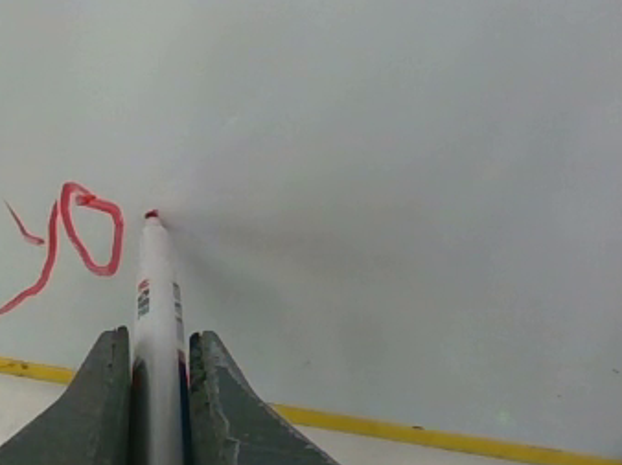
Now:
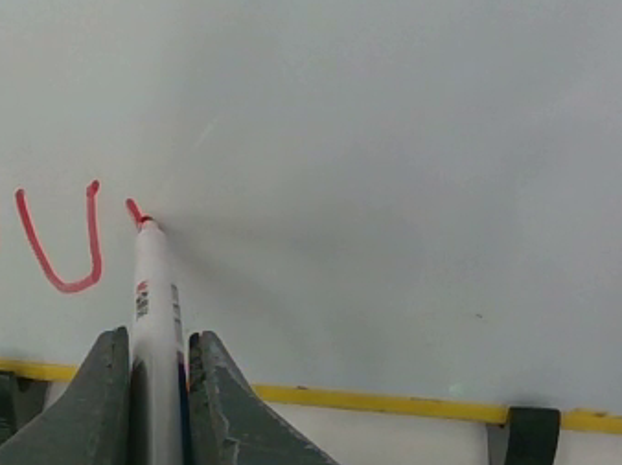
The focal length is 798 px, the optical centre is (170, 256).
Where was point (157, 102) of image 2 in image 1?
[311, 135]
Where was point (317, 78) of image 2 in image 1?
[485, 125]
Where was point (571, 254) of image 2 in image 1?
out of view
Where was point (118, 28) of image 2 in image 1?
[282, 59]
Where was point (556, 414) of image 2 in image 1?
out of view
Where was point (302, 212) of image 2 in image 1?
[446, 257]
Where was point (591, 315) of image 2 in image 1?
out of view
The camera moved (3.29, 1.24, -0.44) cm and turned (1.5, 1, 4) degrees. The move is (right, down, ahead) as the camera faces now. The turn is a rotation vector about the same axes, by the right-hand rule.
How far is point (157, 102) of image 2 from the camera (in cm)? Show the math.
In image 1: (311, 135)
Lens distortion: small
Corrected for the turn = (311, 135) rotated by (-1.5, -1, -4) degrees = (288, 148)
Shift in x = 288 − 157 = 131 px
Pixels from centre = 288 − 170 = 118 px
Depth = (focal length × move right − pixels from centre × move ahead) ÷ shift = (798 × 3.29 − 118 × (-0.44)) ÷ 131 = (2625.42 − (-51.92)) ÷ 131 = 2677.34 ÷ 131 = 20.4 cm
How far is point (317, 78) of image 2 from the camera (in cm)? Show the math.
In image 1: (485, 125)
Lens distortion: small
Corrected for the turn = (485, 125) rotated by (-1.5, -1, -4) degrees = (459, 126)
Shift in x = 459 − 317 = 142 px
Pixels from centre = 459 − 170 = 289 px
Depth = (focal length × move right − pixels from centre × move ahead) ÷ shift = (798 × 3.29 − 289 × (-0.44)) ÷ 142 = (2625.42 − (-127.16)) ÷ 142 = 2752.58 ÷ 142 = 19.4 cm
